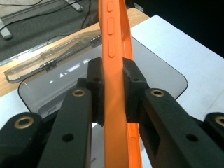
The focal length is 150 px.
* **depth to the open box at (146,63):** 31.4 centimetres.
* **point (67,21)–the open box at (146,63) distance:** 137.6 centimetres.
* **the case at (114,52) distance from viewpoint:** 10.0 centimetres.
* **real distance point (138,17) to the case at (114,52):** 49.6 centimetres.
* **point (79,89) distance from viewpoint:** 8.2 centimetres.
